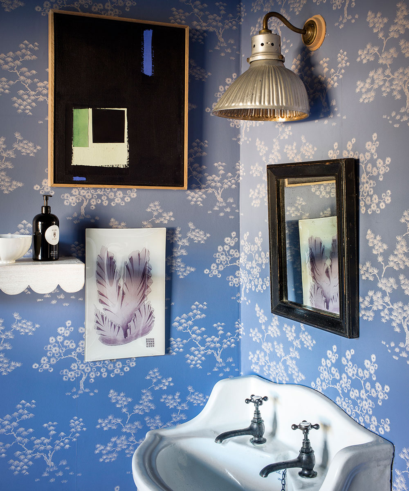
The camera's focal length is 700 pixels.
Find the distance between the black soap dispenser seen at <46, 233> and the light wood picture frame seen at <117, 102>. [m] Number only. 0.47
need width of the light wood picture frame
[m] Number only. 0.43
Let's figure out how wide the black soap dispenser is. [m] Number only. 0.08
Measure the black framed mirror seen at <314, 244> to the mirror glass seen at <311, 242>, straight line. [m] Number only. 0.01
check: width of the glass panel print seen at <124, 293> < 0.46 metres? yep
